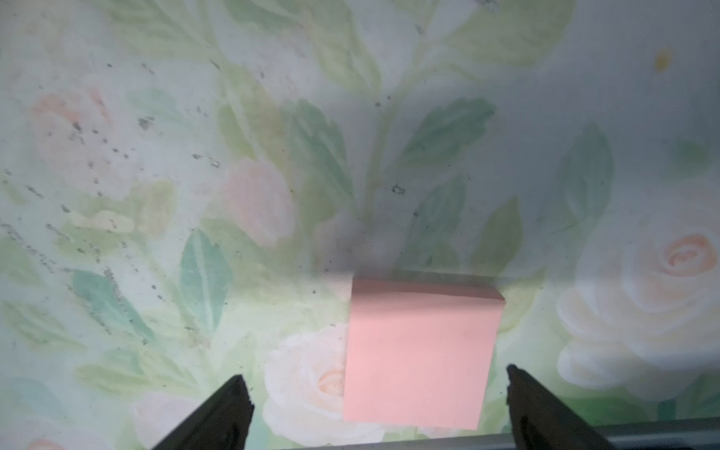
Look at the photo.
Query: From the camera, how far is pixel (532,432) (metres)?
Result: 0.075 metres.
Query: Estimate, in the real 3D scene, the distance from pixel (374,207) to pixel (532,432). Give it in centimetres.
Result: 9.6 centimetres.
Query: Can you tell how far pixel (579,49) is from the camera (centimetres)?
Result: 11.2 centimetres.
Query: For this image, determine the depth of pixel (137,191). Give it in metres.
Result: 0.130 metres.
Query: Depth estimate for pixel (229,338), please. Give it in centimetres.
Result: 14.9 centimetres.
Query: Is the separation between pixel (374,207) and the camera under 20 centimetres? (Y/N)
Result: Y.
